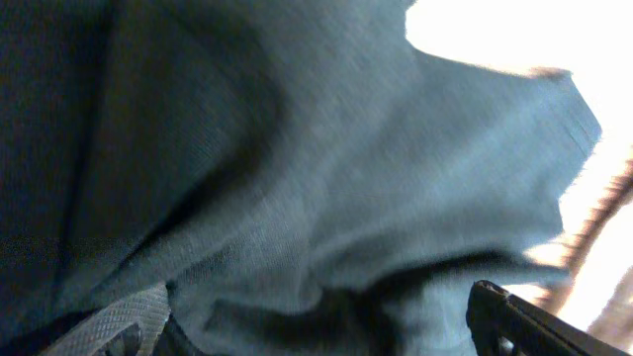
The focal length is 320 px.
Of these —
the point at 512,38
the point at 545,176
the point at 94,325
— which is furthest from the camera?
the point at 545,176

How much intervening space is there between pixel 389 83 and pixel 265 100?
0.048 metres

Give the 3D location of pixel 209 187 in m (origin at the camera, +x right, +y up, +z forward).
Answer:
(-0.032, -0.002, 0.094)

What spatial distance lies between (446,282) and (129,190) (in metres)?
0.134

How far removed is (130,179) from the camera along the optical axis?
87 mm

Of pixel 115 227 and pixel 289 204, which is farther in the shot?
pixel 289 204

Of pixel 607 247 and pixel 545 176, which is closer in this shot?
pixel 545 176

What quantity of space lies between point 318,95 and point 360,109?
0.018 meters

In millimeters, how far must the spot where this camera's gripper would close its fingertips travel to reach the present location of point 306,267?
27

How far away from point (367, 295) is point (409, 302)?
0.062 ft

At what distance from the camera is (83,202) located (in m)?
0.084

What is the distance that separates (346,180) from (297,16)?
5.7 cm

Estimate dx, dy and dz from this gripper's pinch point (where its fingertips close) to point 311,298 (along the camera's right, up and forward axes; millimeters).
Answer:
(-2, -14, 33)

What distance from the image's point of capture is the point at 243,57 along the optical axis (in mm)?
93

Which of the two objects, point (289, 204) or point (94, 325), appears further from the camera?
point (289, 204)

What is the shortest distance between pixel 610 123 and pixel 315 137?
17.8 centimetres

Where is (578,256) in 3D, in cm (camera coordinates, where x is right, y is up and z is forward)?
(15.1, -4.5, 18.4)

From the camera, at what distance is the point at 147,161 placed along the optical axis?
3.48 inches

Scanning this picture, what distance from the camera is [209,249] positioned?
97mm

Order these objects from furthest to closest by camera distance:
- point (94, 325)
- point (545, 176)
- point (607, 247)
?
1. point (607, 247)
2. point (545, 176)
3. point (94, 325)

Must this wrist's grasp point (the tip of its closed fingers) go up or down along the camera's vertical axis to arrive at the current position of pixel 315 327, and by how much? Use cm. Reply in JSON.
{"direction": "down", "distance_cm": 2.7}

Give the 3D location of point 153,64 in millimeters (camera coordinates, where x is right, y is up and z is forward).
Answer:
(-45, 31, 87)

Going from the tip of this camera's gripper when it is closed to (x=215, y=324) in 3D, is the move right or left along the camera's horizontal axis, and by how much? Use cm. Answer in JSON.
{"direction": "left", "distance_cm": 3.5}

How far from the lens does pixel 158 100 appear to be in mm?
88

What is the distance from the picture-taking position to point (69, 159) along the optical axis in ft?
0.275

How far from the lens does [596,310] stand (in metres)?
0.199

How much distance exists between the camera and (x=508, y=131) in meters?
0.146
